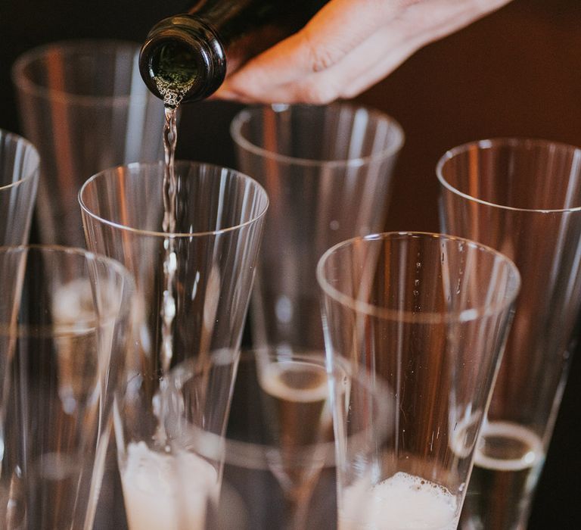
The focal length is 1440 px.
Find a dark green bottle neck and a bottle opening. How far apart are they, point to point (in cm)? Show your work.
Dark green bottle neck: pixel (183, 57), depth ≈ 43.2 cm
Bottle opening: pixel (173, 70), depth ≈ 43.0 cm
Difference in the image plane ≈ 0.5 cm
Depth difference = 43.2 − 43.0 = 0.2 cm
Total distance = √(difference in the image plane² + depth difference²) = √(0.5² + 0.2²) = 0.5 cm
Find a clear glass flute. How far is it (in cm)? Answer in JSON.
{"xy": [312, 202], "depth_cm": 52.7}
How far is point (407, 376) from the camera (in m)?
0.37
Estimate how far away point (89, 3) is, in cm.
70.5
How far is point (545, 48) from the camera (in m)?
0.61
